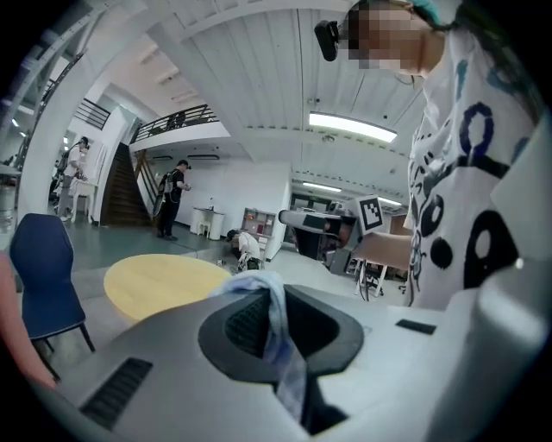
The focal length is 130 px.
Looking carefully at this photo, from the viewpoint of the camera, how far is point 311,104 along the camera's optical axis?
156.5cm

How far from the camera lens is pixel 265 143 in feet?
9.625

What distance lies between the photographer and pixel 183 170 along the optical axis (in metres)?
2.296

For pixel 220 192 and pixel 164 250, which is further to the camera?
pixel 220 192

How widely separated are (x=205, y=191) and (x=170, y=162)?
2182 mm

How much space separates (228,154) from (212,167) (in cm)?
68.1

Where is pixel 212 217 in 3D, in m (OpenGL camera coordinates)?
(-1.725, 0.079, -3.365)

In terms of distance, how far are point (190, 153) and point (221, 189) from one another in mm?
1826

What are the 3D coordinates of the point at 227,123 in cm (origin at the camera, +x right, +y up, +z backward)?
(-89.9, 182.7, -201.0)

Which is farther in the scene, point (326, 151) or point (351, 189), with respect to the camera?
point (351, 189)

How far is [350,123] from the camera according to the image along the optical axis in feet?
4.354

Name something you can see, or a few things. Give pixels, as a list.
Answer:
- cloth (278, 320)

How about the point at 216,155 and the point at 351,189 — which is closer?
the point at 216,155

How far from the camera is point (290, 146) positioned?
2.839m

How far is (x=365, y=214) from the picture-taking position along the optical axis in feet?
0.651

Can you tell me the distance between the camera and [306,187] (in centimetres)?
513.9

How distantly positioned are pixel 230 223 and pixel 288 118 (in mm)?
2946

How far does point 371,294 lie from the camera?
83.97 inches
